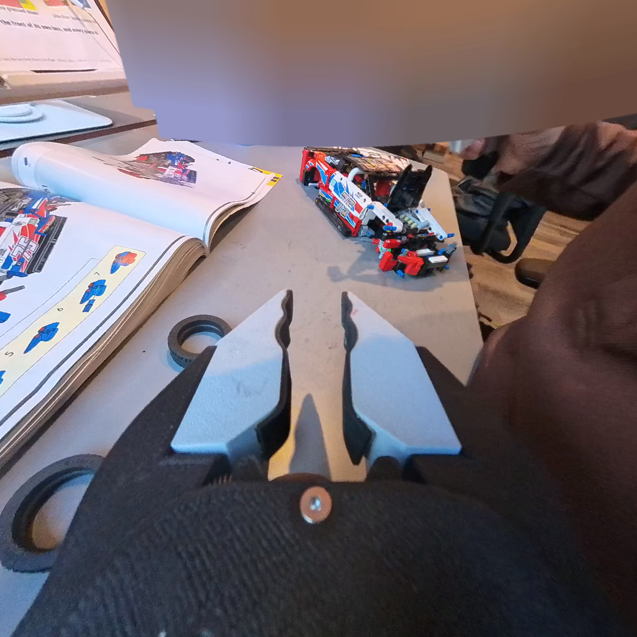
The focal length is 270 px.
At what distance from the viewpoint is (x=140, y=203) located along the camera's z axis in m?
0.257

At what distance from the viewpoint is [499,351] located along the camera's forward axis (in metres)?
0.236

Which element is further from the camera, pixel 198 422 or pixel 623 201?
pixel 623 201

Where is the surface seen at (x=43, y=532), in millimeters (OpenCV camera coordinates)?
(-123, 96, 120)

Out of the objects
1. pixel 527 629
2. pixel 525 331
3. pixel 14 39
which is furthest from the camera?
pixel 14 39

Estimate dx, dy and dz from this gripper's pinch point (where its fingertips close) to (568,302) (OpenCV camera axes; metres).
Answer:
(0.174, 0.004, 0.034)

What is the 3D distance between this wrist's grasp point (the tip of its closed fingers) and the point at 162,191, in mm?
226

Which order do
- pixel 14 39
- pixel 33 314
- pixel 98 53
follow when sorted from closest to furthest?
pixel 33 314, pixel 14 39, pixel 98 53

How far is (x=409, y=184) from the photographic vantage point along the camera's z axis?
32.1cm

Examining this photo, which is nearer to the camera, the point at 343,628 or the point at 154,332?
the point at 343,628

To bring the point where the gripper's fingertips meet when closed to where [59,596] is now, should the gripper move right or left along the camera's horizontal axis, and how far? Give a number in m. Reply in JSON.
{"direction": "left", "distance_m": 0.041}

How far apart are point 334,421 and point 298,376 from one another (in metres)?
0.042

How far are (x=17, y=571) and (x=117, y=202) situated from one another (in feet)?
0.886

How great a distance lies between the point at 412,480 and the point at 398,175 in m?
0.393

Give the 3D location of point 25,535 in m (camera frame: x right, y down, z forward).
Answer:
(-0.125, 0.092, 0.113)

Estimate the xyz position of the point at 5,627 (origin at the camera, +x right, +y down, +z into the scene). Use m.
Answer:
(-0.119, 0.117, 0.101)

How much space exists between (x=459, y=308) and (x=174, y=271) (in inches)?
11.46

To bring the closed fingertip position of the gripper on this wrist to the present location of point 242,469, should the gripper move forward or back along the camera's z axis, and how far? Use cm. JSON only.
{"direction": "back", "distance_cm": 9.4}

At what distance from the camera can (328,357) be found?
21.9 centimetres

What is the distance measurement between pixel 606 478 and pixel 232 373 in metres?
0.189

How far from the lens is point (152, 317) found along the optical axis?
0.688ft

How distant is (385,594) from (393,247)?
12.63 inches

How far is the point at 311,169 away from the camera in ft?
1.393

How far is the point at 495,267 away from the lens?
1.850 m

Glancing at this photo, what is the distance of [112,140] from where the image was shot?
1.344 feet

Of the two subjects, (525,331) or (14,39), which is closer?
(525,331)

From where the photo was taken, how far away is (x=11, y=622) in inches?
4.02
